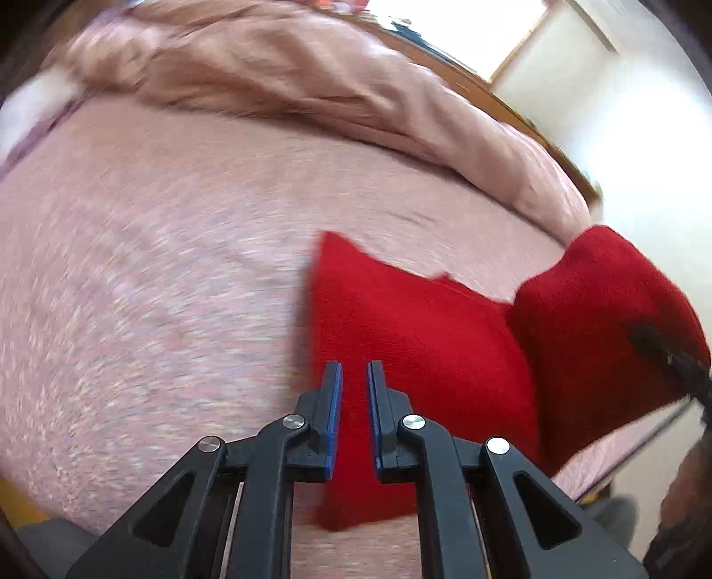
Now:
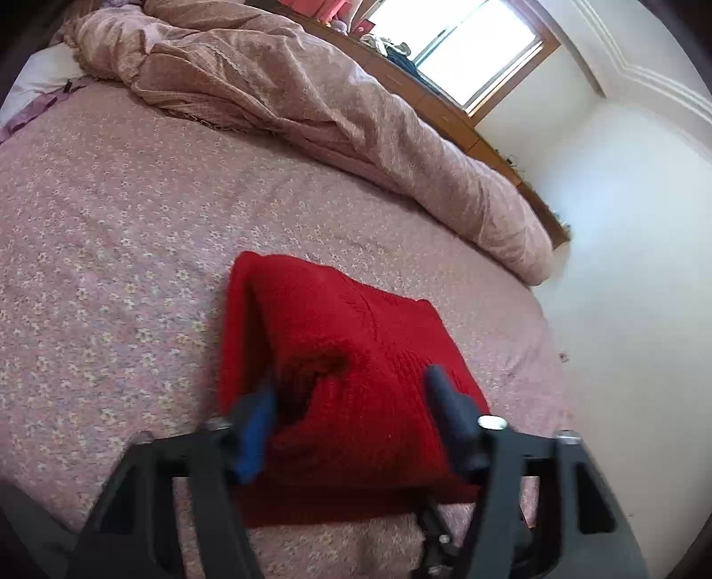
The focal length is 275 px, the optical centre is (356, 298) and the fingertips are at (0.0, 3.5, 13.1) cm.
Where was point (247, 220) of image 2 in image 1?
[290, 204]
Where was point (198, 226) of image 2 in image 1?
[239, 215]
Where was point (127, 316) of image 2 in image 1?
[174, 319]
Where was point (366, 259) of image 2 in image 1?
[417, 233]
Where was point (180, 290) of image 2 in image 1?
[231, 284]
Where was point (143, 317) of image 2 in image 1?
[193, 318]
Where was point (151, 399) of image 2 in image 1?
[212, 407]
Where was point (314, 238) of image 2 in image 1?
[363, 216]
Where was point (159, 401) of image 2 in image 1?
[221, 408]
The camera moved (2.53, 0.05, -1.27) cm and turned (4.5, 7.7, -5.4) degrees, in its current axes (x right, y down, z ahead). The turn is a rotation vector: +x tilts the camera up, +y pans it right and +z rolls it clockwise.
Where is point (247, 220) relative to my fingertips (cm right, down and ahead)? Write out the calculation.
Match in image 1: (290, 204)
Lens distortion: too large to triangulate
Depth ≈ 29.3 cm
Right of the camera ≈ -12.7 cm
Down from the camera ≈ -9.1 cm
From the fingertips = (right, down, depth) − fingertips = (-12.7, -9.1, 29.3) − (0.0, 3.5, 13.1) = (-12.7, -12.6, 16.2) cm
Would closing now pinch that exact spot? no
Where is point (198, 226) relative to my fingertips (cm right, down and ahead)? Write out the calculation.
Match in image 1: (239, 215)
Lens distortion: too large to triangulate
Depth ≈ 24.6 cm
Right of the camera ≈ -16.5 cm
Down from the camera ≈ -7.6 cm
From the fingertips = (right, down, depth) − fingertips = (-16.5, -7.6, 24.6) − (0.0, 3.5, 13.1) = (-16.5, -11.1, 11.5) cm
Would closing now pinch that exact spot? no
